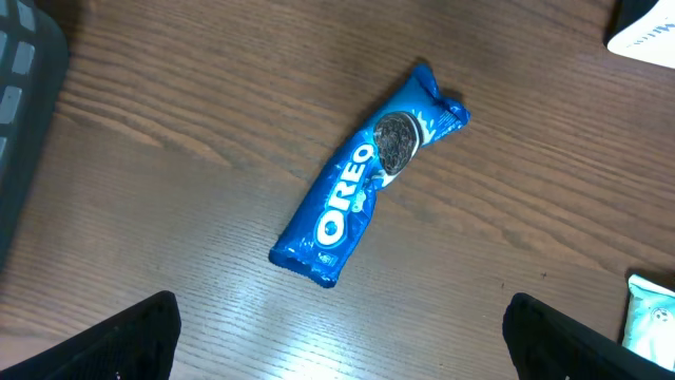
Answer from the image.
viewer distance to the surface at (591,88): 29 cm
front-most of the surface at (570,106), the surface at (528,304): the surface at (528,304)
the surface at (597,68) camera depth: 29 cm
